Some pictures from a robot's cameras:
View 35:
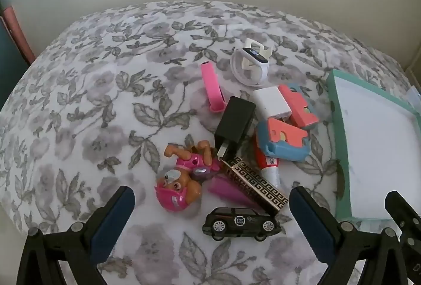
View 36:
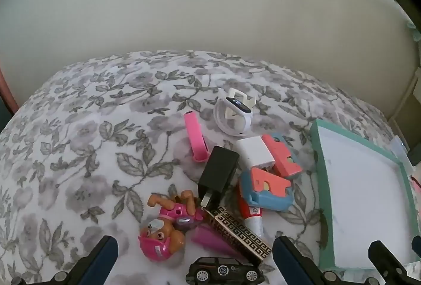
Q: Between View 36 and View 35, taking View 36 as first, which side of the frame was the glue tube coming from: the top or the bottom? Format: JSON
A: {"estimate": "the bottom"}
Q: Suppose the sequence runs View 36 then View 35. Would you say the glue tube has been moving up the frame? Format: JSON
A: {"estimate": "yes"}
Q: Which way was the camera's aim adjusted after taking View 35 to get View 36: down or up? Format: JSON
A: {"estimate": "up"}
